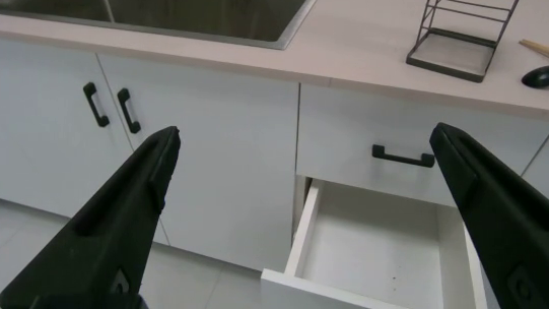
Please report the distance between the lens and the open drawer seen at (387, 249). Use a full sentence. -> Seen from the camera, the open drawer seen at (387, 249) lies at a depth of 726 mm.
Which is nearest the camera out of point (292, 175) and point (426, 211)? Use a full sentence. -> Between point (426, 211) and point (292, 175), the nearer to the camera turns out to be point (292, 175).
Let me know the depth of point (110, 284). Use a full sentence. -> Measured from the camera, point (110, 284) is 78 mm away.
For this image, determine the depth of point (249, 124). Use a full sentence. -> The depth of point (249, 124) is 609 mm.
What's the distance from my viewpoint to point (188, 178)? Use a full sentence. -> The camera is separated from point (188, 178) by 758 mm.
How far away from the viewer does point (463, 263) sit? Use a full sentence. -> Point (463, 263) lies at roughly 587 mm from the camera.
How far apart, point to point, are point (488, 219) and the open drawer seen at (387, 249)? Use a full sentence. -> Measured point to point, point (488, 219) and the open drawer seen at (387, 249) are 681 mm apart.
